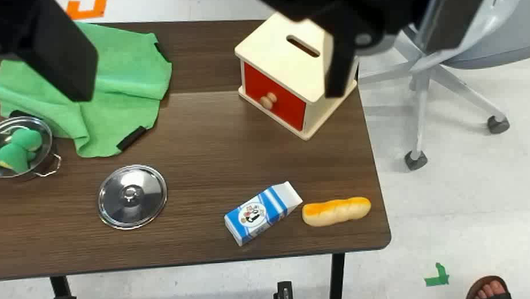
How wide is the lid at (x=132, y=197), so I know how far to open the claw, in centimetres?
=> 9.7 centimetres
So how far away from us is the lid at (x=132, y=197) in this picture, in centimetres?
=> 61.0 centimetres
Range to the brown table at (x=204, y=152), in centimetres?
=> 65.4 centimetres
